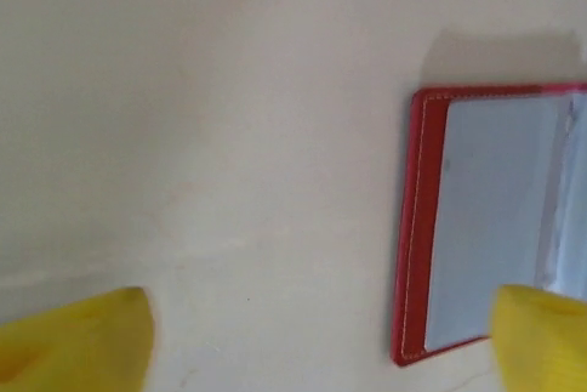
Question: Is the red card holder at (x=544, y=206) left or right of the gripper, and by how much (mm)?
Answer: right 89 millimetres

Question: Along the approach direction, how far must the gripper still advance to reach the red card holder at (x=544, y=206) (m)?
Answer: approx. 0.087 metres

